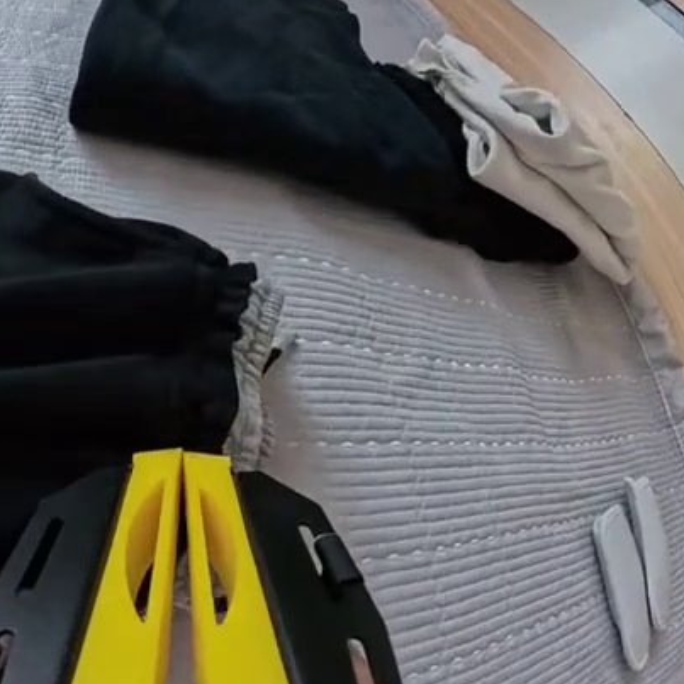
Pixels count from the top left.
please estimate depth for point (369, 216)
A rough figure will do.
Answer:
roughly 0.53 meters
camera to point (470, 409) distance pls
A rough figure will do.
Answer:
roughly 0.46 meters
Taking depth into account, what's the distance between point (454, 549) and point (510, 243)? A rough figure will do.
Answer:
roughly 0.42 meters
Pick the nearer of point (454, 549) and point (510, 243).
Answer:
point (454, 549)
Is point (308, 431) further back in the scene than point (513, 248)? Reply YES or NO.
Answer:
NO
Determine the distance from point (369, 216) to point (470, 409). A rough figure will do.
Answer:
roughly 0.23 meters
